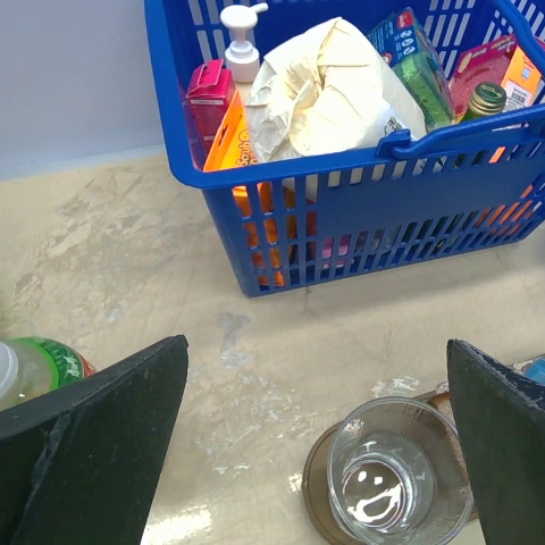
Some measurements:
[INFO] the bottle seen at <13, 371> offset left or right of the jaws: 12.7 cm to the left
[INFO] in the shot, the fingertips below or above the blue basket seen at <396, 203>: below
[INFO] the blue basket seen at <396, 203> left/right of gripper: right
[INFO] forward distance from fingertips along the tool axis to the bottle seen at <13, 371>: 1.2 cm
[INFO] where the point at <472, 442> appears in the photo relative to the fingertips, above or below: below
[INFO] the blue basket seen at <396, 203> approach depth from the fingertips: 20.0 cm
